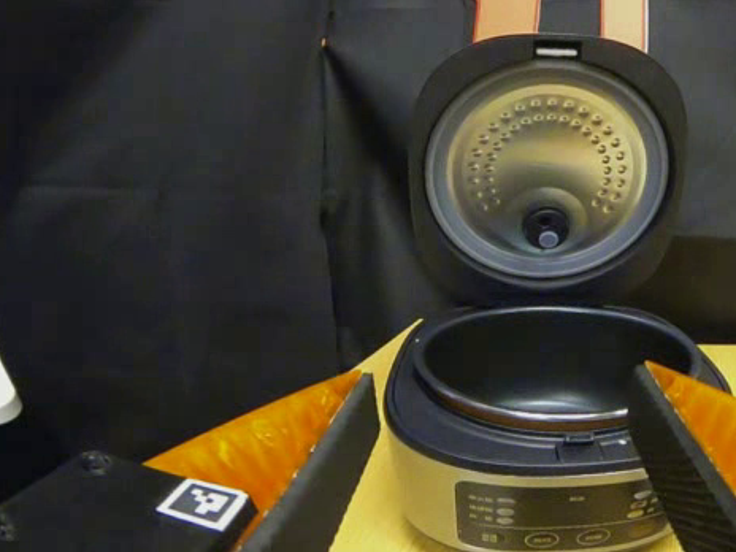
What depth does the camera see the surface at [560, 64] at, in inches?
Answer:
11.4 inches or so.
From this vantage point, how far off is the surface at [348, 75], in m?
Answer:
Maybe 0.790 meters.
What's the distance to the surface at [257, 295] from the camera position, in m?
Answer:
It's roughly 0.870 meters from the lens.
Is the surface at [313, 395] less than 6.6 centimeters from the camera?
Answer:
No.
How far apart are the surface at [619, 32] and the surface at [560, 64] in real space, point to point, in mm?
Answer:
385 millimeters or so.
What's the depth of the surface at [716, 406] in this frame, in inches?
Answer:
That's 4.2 inches.
